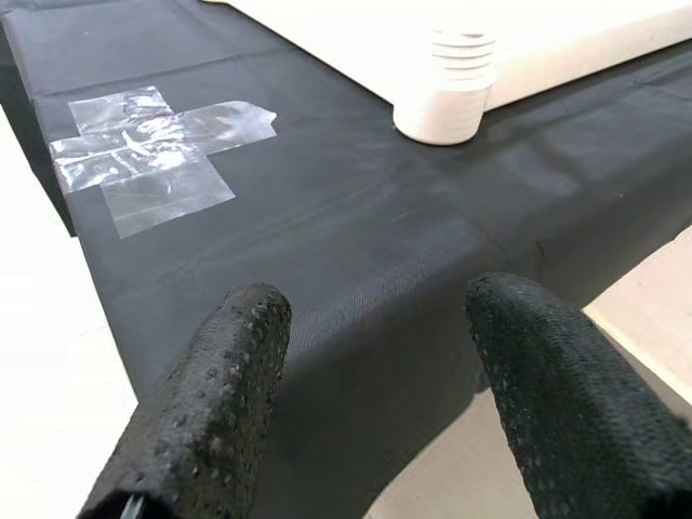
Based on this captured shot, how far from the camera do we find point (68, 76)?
0.304 m

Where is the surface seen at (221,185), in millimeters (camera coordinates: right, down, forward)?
(-68, -37, 223)

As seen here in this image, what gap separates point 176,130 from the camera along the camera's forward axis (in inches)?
10.14

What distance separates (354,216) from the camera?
21.1cm

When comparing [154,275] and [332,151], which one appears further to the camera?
[332,151]

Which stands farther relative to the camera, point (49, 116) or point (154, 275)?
point (49, 116)

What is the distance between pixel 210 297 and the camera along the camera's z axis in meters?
0.169

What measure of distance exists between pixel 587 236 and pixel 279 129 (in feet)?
0.616

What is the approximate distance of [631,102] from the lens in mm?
320

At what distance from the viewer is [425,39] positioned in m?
0.231

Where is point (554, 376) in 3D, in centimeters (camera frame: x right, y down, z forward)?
(3.1, 1.8, 6.7)

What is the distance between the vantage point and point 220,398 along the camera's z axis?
0.199ft

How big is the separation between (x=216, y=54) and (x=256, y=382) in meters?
0.339

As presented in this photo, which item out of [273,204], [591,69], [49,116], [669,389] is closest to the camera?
[273,204]

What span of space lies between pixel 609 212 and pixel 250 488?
243 millimetres

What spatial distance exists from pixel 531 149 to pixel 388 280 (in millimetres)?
146

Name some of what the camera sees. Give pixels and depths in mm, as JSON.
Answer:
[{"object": "threaded corner socket", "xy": [444, 90], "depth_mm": 238}]

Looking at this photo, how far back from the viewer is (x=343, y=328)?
0.527 feet
